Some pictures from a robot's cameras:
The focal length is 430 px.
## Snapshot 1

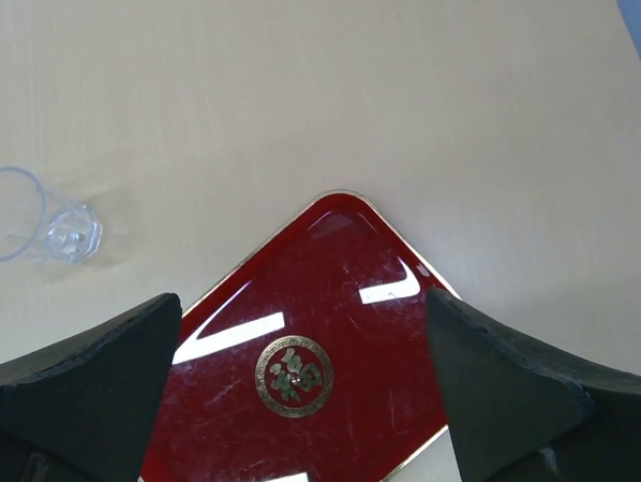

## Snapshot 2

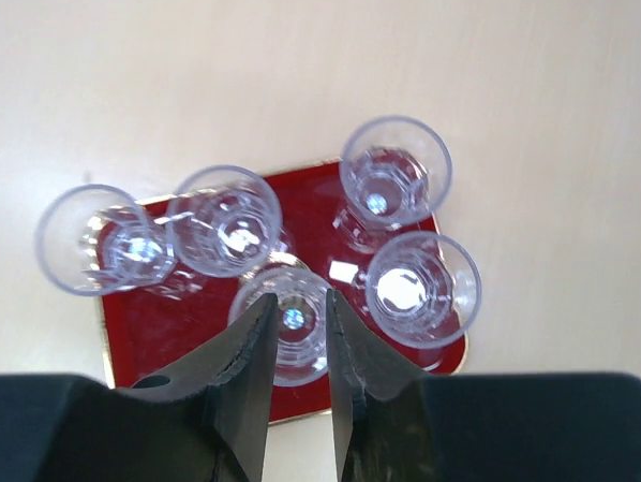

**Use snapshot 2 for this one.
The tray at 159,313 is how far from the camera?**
The tray at 159,313 sits about 0.298m away.

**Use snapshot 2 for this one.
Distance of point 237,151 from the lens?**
Approximately 0.319m.

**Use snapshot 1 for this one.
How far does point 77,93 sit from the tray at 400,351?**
Best guess: 0.338m.

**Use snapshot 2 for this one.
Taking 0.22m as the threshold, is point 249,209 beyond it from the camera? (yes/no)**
yes

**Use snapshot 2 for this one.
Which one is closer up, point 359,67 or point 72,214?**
Point 72,214 sits closer.

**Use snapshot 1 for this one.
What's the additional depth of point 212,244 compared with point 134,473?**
by 0.209m

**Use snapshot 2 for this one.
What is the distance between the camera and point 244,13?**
It's roughly 0.335m from the lens.

